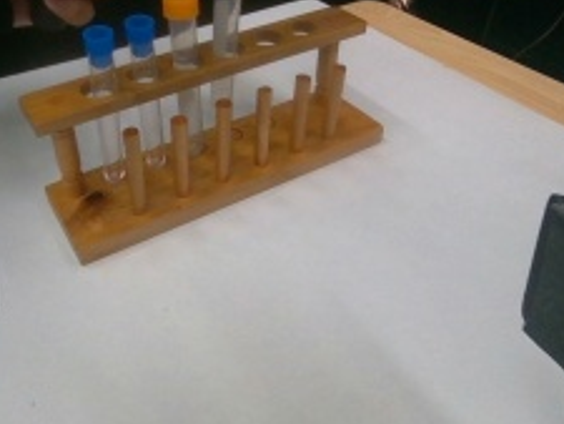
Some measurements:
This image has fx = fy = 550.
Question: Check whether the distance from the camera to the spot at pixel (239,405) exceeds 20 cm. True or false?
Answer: true

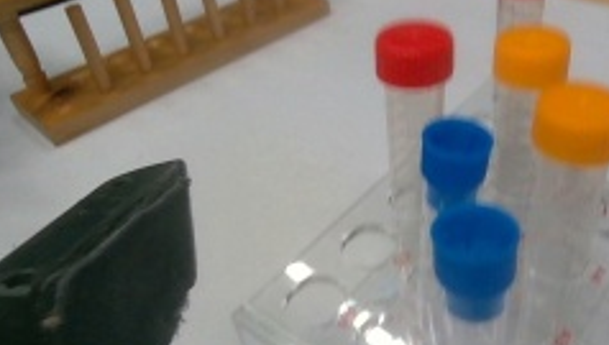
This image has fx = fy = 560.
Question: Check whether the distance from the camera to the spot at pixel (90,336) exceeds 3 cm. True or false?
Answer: true

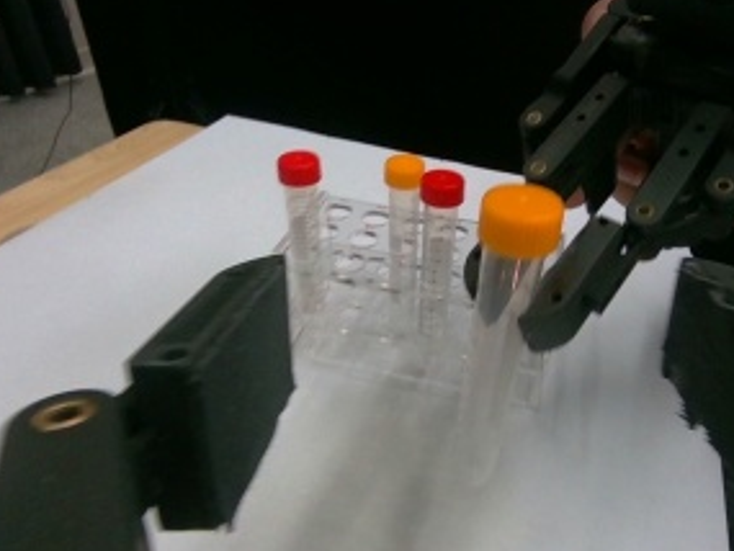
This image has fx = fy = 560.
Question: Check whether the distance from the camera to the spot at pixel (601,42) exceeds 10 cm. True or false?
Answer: true

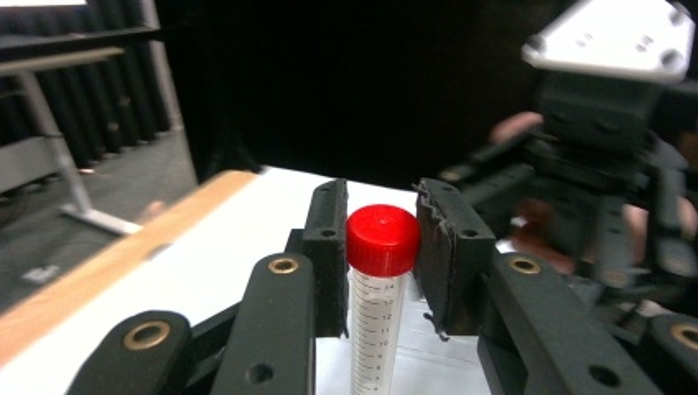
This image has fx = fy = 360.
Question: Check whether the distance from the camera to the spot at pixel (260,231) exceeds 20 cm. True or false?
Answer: true

